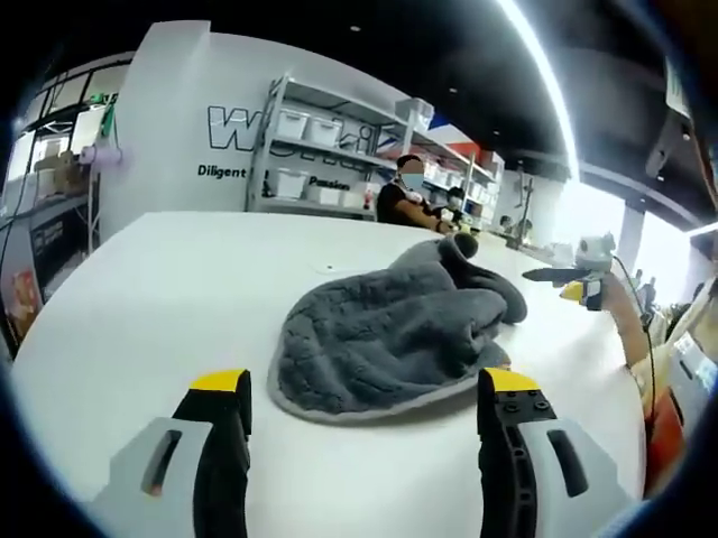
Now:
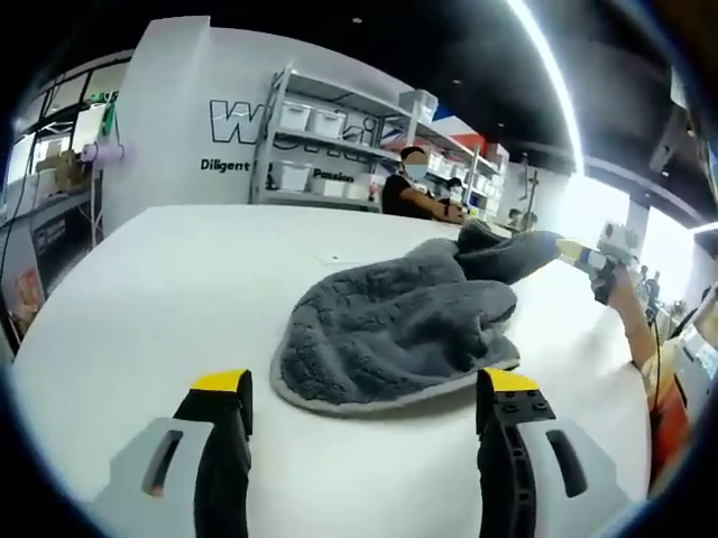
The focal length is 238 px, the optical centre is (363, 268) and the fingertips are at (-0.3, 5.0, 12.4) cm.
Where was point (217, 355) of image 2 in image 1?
[214, 363]
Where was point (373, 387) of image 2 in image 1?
[368, 396]
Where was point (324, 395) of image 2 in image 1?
[322, 405]
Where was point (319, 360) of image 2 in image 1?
[316, 371]
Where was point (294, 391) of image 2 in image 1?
[292, 402]
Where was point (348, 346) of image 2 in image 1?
[343, 356]
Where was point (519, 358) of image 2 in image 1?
[510, 364]
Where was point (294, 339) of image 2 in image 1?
[290, 349]
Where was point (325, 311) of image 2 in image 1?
[320, 320]
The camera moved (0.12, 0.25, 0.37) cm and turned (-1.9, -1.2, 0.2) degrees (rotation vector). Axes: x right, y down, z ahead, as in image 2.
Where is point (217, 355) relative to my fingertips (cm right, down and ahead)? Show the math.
Match in image 1: (214, 363)
Lens distortion: too large to triangulate
Depth by eye ~ 15.3 cm
Right of the camera ~ -11.5 cm
Down from the camera ~ 6.9 cm
From the fingertips = (right, down, depth) - fingertips = (-11.5, 6.9, 15.3) - (-0.3, 5.0, 12.4) = (-11.2, 1.9, 2.9) cm
Between the fingers? no
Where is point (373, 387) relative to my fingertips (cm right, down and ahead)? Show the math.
Match in image 1: (368, 396)
Lens distortion: small
Corrected for the turn = (368, 396) rotated by (1.9, 1.2, -0.2) degrees = (373, 386)
Disparity in y = 386 - 387 = -1 px, too small to triangulate
Depth by eye ~ 14.8 cm
Right of the camera ~ 0.7 cm
Down from the camera ~ 8.1 cm
From the fingertips = (right, down, depth) - fingertips = (0.7, 8.1, 14.8) - (-0.3, 5.0, 12.4) = (1.0, 3.1, 2.4) cm
Between the fingers? no
